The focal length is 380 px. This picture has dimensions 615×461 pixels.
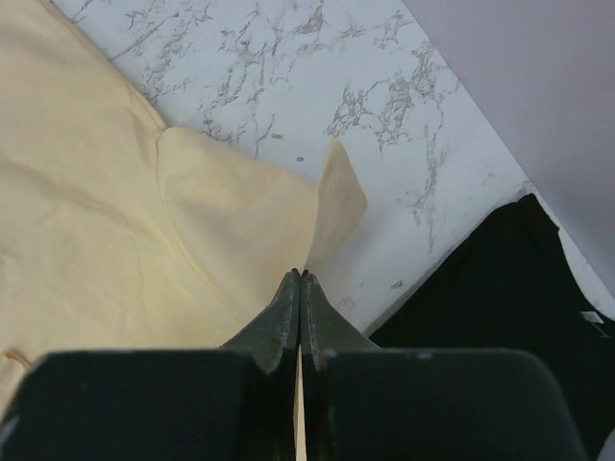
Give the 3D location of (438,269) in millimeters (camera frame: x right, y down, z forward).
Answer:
(122, 35, 343)

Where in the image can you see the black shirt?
(508, 307)

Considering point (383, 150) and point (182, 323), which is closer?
point (182, 323)

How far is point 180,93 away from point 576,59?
0.956ft

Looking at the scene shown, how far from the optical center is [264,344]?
81 millimetres

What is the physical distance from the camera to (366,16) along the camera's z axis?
13.14 inches

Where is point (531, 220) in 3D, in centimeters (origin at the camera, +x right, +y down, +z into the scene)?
(21.0, -1.0, 34.7)

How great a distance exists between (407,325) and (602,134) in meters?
0.211

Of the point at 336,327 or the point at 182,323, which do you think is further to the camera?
the point at 182,323

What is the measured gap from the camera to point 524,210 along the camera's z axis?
350mm

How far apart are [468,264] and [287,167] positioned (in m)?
0.182

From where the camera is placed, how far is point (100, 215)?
0.923 ft

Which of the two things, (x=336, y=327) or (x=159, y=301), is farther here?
(x=159, y=301)

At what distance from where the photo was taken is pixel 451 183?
354 millimetres

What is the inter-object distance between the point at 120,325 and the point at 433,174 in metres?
0.297

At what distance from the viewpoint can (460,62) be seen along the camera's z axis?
1.117ft

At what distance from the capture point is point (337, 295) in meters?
0.328

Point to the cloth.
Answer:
(240, 210)

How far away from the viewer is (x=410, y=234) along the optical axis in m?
0.345
